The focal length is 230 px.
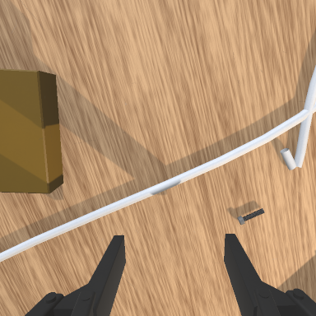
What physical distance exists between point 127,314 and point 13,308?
0.094 meters

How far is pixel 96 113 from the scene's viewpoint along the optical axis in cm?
15.8

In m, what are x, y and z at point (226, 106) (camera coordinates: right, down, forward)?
(0.047, -0.035, 0.152)

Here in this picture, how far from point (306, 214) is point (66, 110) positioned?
192 millimetres

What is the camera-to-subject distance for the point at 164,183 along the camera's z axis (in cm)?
16.2

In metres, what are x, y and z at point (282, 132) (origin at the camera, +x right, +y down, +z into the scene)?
(0.085, -0.017, 0.150)

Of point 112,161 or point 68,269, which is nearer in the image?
point 112,161

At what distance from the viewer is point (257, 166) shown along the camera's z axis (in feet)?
0.529

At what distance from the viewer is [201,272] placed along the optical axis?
0.184 meters

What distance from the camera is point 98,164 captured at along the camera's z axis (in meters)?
0.166

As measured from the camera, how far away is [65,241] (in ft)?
0.598

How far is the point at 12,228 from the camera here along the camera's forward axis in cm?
18.1

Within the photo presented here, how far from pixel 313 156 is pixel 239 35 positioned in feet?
0.328

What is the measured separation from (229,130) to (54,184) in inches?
4.84

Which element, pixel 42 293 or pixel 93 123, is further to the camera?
pixel 42 293

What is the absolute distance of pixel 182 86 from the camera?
15.1 centimetres
